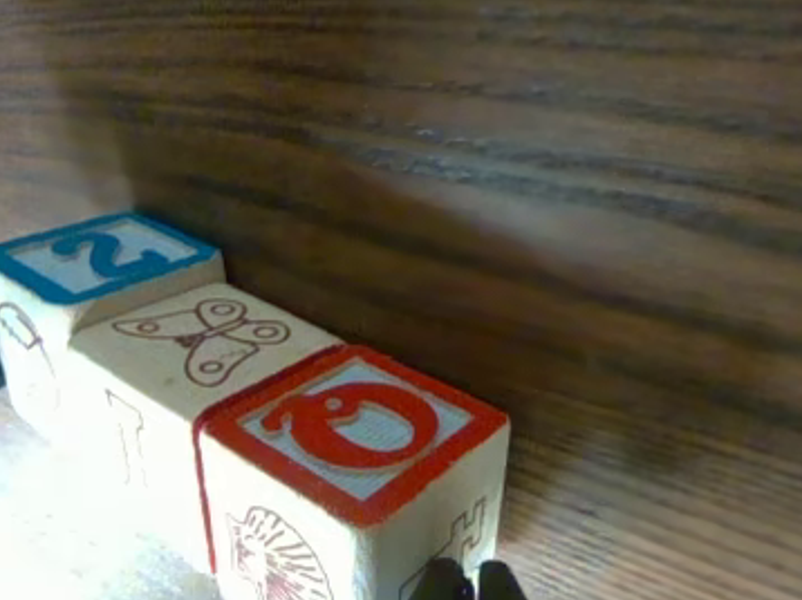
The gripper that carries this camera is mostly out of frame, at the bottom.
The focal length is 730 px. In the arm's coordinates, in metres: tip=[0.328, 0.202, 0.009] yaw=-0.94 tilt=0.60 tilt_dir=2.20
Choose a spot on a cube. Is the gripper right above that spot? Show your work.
Cube: at (352, 453)
Going straight down, the gripper lands at: (532, 521)
Gap right in the image: about -0.013 m
Gap up in the image: about 0.019 m
Image right, in the arm's axes = (cos(yaw), sin(yaw)) = (cos(-0.94), sin(-0.94)) = (0.590, -0.808)
Image up, in the arm's axes = (-sin(yaw), cos(yaw)) = (0.808, 0.590)
Move = gap right * image right + gap up * image up = -0.013 * (0.590, -0.808) + 0.019 * (0.808, 0.590) = (0.008, 0.022) m
New position = tip + move = (0.328, 0.202) + (0.008, 0.022) = (0.336, 0.224) m
Distance to move = sqrt(0.008^2 + 0.022^2) = 0.023 m
Lined up (within 0.02 m)? 0.023 >= 0.02, so no
